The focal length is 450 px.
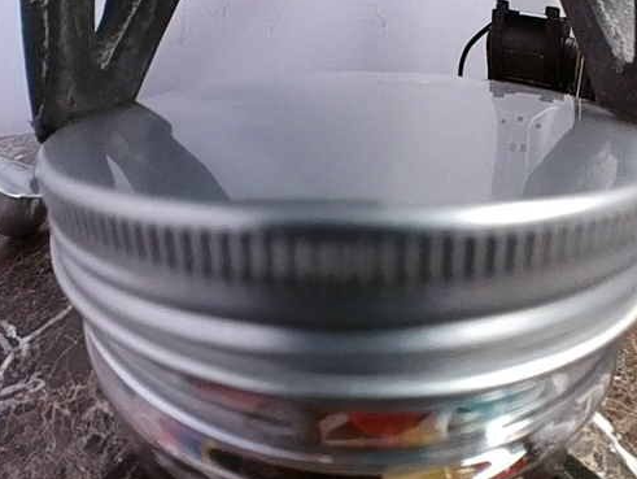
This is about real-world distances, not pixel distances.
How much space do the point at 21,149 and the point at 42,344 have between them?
1.200 ft

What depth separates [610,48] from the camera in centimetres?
5.9

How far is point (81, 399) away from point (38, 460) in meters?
0.03

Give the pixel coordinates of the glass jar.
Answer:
(322, 473)

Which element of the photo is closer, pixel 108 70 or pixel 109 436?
pixel 108 70

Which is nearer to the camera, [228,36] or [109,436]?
[109,436]

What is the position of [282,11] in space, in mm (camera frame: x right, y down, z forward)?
(-50, -297, 529)

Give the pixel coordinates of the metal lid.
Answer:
(360,256)

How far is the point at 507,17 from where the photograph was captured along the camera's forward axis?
335 mm

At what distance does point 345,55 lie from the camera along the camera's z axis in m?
0.57

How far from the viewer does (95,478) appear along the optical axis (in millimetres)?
116

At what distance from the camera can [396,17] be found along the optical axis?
548 millimetres

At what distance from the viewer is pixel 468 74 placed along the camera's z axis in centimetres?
59.3

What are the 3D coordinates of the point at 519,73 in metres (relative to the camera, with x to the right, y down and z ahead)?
(0.179, -0.148, 0.352)

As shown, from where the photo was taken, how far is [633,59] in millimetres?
51

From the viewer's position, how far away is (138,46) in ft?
0.25

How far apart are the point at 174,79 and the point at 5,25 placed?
0.28 metres

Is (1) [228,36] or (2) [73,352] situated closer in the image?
(2) [73,352]

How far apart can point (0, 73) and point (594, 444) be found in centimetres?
75.6
